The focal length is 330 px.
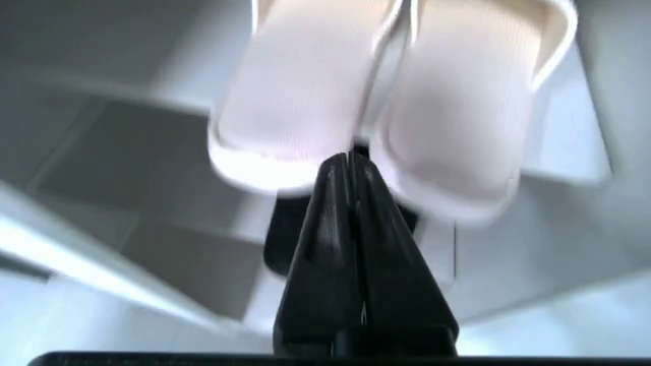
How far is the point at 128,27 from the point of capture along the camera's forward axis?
0.225 metres

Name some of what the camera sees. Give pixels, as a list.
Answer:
- white slippers (305,92)

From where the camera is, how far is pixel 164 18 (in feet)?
0.735

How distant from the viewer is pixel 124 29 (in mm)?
227

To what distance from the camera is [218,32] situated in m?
0.228

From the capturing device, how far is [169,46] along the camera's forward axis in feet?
0.717

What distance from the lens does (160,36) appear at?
0.220 metres

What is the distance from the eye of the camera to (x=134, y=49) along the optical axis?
0.733ft
